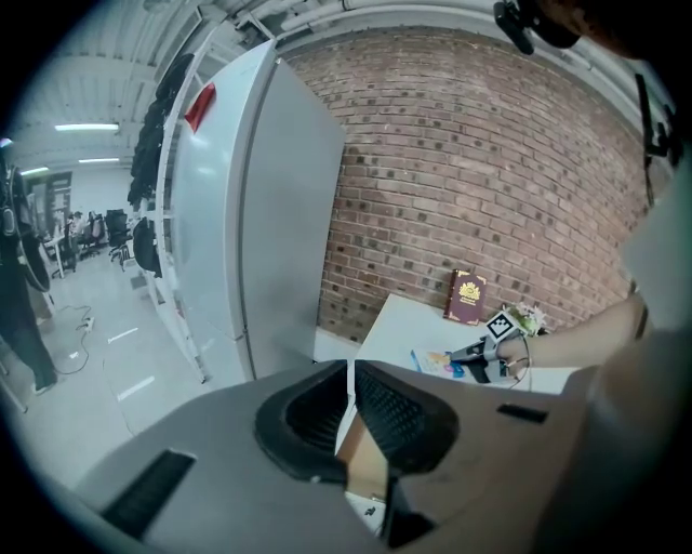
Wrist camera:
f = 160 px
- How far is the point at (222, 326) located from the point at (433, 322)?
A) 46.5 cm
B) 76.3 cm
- B
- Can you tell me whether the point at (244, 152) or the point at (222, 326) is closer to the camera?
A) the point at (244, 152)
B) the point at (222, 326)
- A
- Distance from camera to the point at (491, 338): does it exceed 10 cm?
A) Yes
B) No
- A
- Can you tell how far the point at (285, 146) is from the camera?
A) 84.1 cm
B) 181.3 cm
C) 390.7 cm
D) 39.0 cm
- D
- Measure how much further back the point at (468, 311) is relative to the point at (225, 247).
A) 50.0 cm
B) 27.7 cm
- B
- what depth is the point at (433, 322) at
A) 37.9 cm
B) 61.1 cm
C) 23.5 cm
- B
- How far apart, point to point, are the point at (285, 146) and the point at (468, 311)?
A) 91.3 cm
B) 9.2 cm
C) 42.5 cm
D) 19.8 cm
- A
